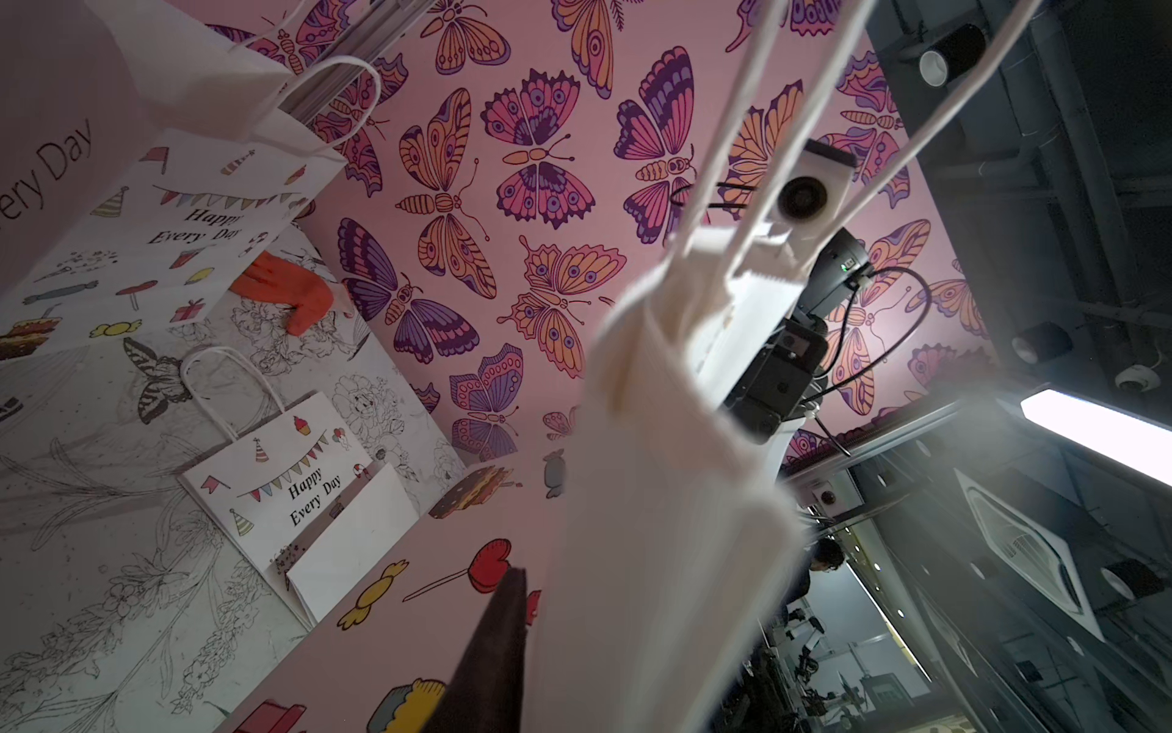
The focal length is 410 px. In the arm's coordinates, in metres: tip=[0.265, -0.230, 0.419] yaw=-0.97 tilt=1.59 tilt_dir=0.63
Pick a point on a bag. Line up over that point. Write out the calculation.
Bag: at (148, 258)
Spot straight below the gripper: below the picture
Gap right in the picture ≈ -0.207 m
Gap up in the picture ≈ 0.266 m
Picture right, in the arm's axes = (cos(yaw), sin(yaw)) = (cos(-0.97), sin(-0.97)) = (0.565, -0.825)
Picture up, in the arm's axes = (-sin(yaw), cos(yaw)) = (0.825, 0.565)
Move = gap right · picture right + gap up · picture up = -0.207 · (0.565, -0.825) + 0.266 · (0.825, 0.565) = (0.102, 0.321) m
Goal = tip + move = (0.265, -0.230) + (0.102, 0.321) = (0.367, 0.091) m
Length of the move = √(0.102² + 0.321²) = 0.337 m
Already lined up (within 0.02 m)? 0.337 ≥ 0.02, so no
